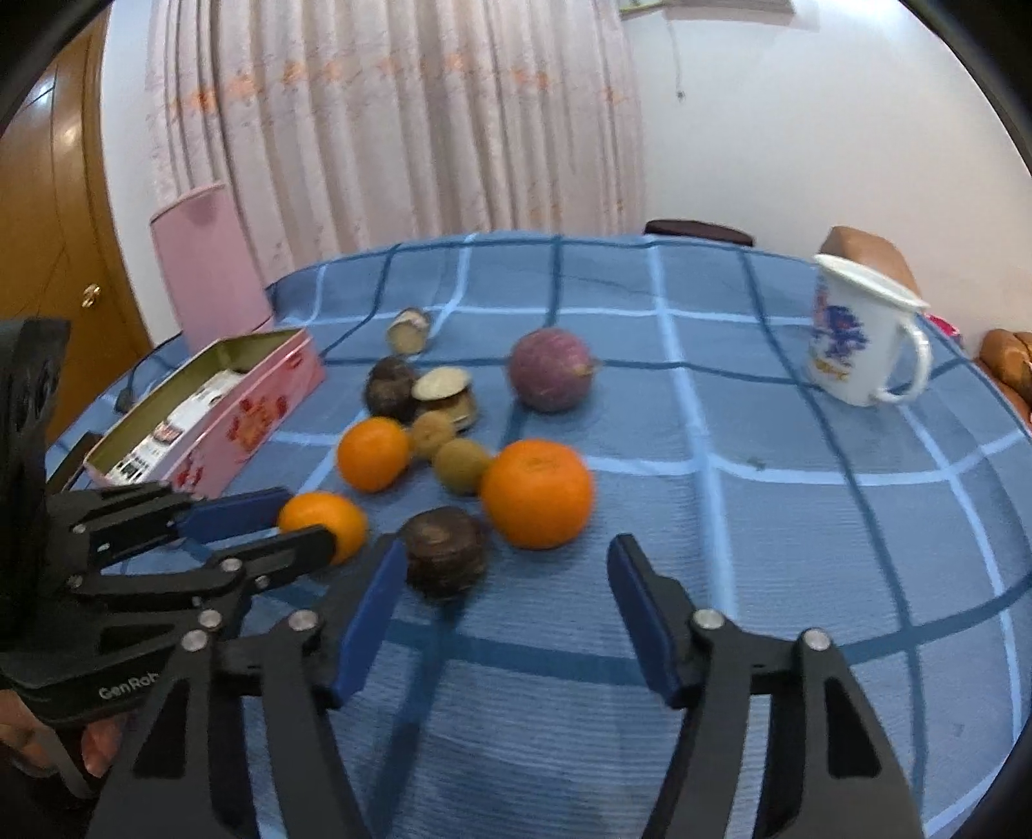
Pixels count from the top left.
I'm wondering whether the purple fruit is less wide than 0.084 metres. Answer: yes
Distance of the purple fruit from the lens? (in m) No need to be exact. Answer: 0.21 metres
